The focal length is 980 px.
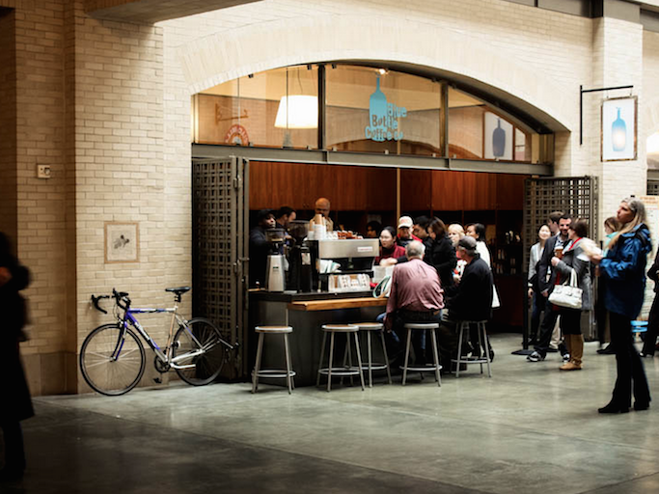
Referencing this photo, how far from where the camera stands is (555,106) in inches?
643

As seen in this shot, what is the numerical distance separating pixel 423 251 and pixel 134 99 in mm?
3683

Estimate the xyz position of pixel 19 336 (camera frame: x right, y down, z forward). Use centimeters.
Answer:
(-216, 62, 682)

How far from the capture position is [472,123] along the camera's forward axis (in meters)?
15.8

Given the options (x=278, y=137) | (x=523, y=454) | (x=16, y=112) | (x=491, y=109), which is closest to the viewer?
(x=523, y=454)

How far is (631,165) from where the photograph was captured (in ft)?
56.7

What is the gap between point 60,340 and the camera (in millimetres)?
10764

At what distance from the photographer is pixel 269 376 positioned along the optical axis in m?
10.8

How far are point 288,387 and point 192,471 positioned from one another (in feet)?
11.8

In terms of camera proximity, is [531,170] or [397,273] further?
[531,170]

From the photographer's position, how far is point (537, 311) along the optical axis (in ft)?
44.6

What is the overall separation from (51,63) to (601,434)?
22.3 ft

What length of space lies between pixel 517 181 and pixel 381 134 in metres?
5.06

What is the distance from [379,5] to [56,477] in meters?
8.72

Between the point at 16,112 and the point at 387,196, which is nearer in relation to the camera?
the point at 16,112

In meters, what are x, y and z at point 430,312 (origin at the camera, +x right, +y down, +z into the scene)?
(1.15, 0.74, 11.15)

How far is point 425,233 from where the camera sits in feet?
42.3

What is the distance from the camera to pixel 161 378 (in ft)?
36.6

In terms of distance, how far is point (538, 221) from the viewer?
53.9 feet

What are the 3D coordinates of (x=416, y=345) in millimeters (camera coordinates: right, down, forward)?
(1021, 1164, 11577)

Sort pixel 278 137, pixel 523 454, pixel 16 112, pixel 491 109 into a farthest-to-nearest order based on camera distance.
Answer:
pixel 491 109
pixel 278 137
pixel 16 112
pixel 523 454

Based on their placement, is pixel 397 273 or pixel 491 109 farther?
pixel 491 109

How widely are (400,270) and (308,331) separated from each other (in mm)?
1263
